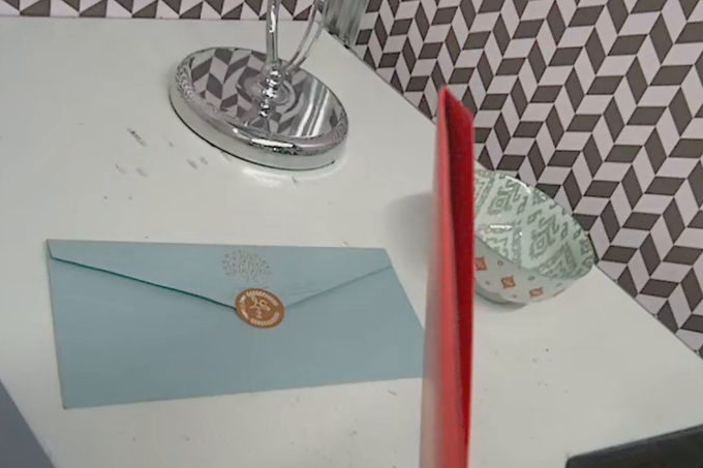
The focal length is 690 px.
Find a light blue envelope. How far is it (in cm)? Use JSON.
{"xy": [156, 337], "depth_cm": 37.6}
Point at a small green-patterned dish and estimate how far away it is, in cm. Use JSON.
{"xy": [535, 250], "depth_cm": 50.7}
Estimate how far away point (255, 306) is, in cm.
42.0
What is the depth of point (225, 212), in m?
0.48
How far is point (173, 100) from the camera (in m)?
0.54
